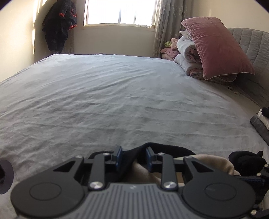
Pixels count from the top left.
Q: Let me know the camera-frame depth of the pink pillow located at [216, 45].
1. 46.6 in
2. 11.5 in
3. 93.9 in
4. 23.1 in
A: 4.
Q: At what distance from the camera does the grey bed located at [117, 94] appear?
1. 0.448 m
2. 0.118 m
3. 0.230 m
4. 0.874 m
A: 1.
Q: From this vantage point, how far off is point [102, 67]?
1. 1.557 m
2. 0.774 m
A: 2.
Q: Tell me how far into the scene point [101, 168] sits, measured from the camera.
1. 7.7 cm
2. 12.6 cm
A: 1.
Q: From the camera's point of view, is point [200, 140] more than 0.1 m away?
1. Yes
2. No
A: 1.
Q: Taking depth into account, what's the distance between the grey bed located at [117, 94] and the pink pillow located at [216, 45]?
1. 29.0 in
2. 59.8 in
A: 1.
